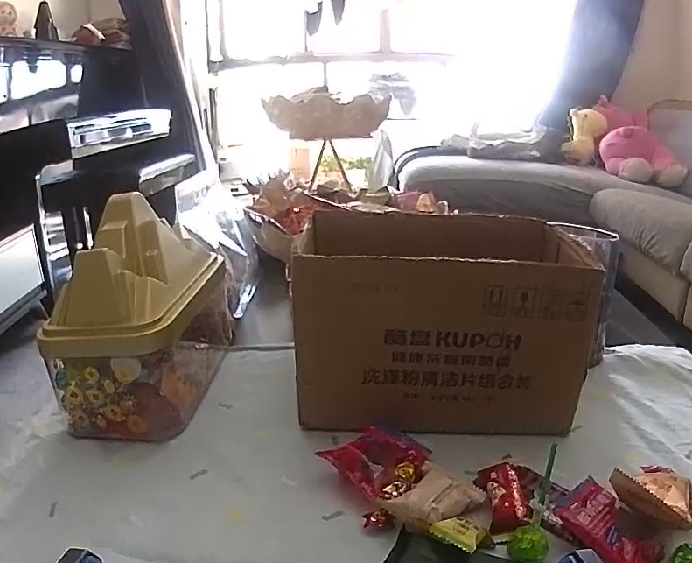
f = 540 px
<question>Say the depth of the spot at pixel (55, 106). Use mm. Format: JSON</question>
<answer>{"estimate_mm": 1972}</answer>
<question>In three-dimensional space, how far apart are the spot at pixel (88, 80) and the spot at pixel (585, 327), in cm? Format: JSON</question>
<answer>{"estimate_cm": 264.6}</answer>
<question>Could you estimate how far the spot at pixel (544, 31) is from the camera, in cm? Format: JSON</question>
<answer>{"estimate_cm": 325.1}</answer>
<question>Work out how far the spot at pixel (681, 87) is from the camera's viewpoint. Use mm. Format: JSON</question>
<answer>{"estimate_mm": 2458}</answer>
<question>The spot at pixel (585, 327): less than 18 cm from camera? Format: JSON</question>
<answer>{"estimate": false}</answer>
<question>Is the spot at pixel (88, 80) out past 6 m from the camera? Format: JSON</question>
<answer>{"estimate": false}</answer>
